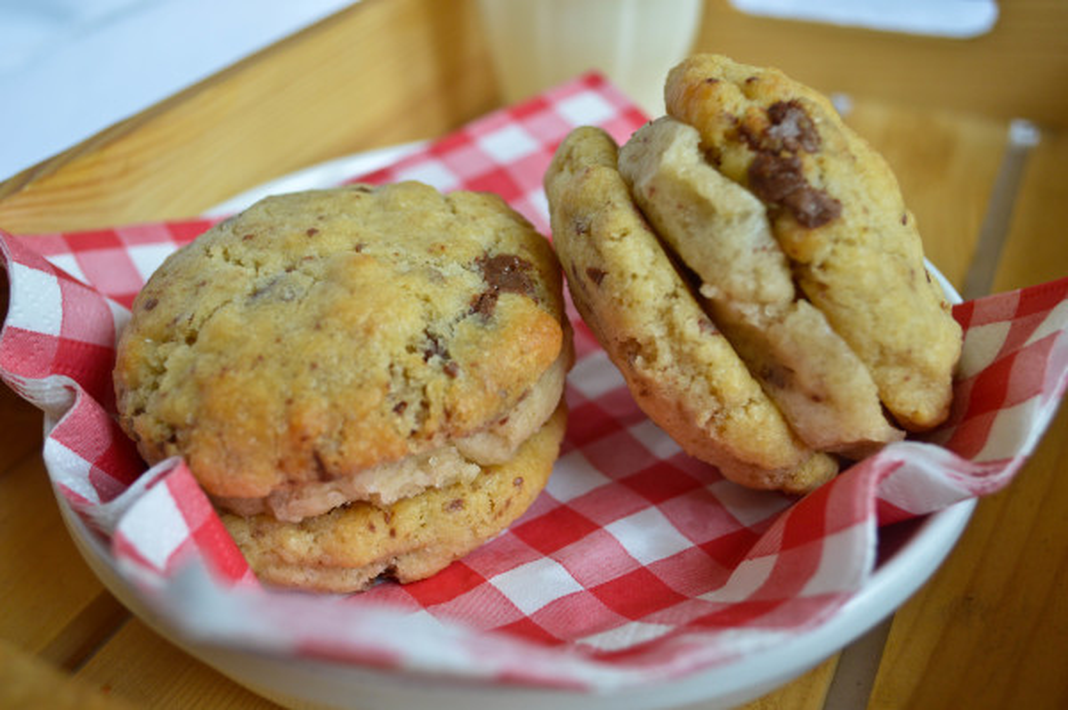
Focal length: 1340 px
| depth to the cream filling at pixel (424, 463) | 9 inches |
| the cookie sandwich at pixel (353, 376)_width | 3 inches |
